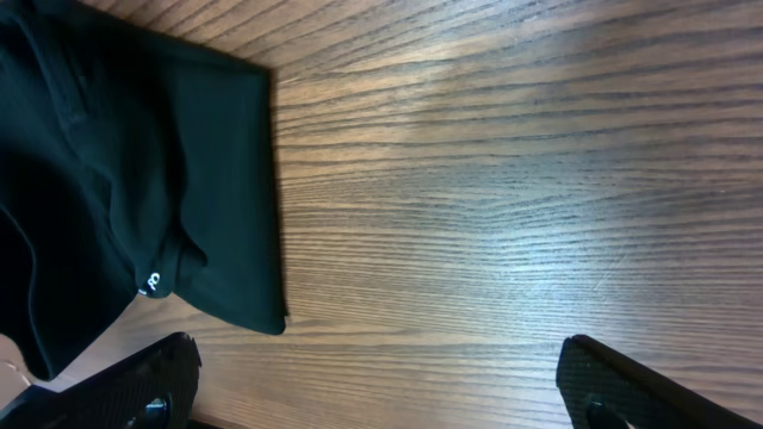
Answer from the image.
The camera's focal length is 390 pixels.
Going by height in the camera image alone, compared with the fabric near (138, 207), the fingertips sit lower.
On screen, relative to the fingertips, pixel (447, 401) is lower.
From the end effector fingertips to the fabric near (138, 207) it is 20.2 cm.
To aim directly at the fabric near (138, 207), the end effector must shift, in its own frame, down.
